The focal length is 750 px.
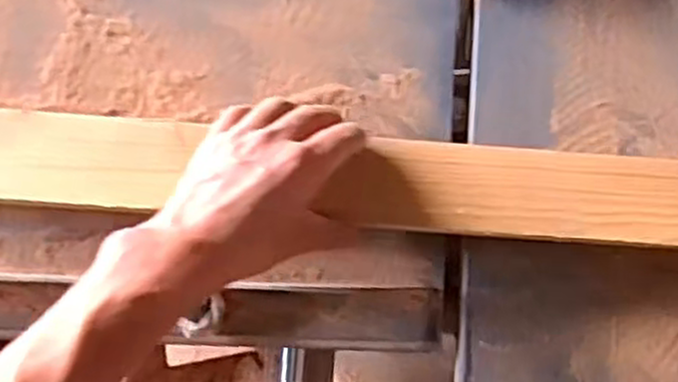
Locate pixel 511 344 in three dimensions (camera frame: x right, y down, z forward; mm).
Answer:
(127, 112, 539)

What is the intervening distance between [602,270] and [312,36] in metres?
0.28

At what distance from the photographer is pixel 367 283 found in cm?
55.3

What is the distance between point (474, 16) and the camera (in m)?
0.57

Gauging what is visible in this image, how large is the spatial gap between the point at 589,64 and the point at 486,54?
0.267 ft

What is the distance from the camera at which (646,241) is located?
50.8 centimetres

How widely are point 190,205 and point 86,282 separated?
2.68 inches

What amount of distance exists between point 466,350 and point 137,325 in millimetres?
240

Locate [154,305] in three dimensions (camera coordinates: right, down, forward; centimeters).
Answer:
(-9.5, 6.0, 42.0)

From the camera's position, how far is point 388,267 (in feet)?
1.82

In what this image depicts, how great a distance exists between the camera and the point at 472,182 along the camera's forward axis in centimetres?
50.5

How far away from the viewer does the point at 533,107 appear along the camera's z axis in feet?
1.82

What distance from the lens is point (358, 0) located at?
0.57m

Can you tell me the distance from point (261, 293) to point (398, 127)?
156mm

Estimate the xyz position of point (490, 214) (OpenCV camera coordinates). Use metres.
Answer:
(0.105, 0.016, 0.509)

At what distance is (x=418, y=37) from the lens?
22.32 inches

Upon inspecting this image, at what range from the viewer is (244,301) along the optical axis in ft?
1.82

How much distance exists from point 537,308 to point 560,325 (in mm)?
21
